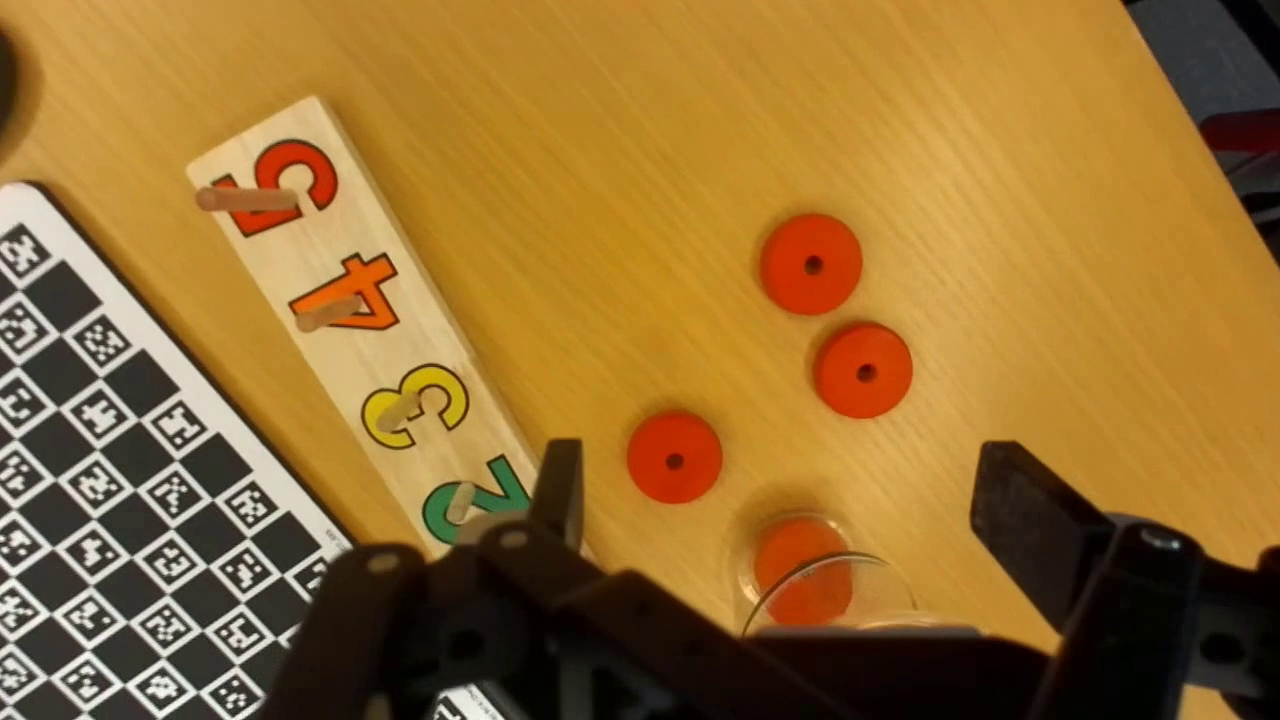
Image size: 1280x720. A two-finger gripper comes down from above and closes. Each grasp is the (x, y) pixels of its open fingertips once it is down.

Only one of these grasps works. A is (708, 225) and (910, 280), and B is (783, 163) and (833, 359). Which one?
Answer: A

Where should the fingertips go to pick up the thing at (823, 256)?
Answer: [[770, 333], [844, 189]]

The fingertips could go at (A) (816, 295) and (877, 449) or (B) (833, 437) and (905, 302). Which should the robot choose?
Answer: B

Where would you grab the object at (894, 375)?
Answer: [[808, 425], [912, 310]]

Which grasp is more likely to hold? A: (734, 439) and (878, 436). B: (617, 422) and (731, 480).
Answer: B

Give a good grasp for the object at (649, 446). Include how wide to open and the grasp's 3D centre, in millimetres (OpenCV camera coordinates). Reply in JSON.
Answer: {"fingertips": [[602, 452], [745, 454]], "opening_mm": 57, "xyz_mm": [12, 35, 288]}

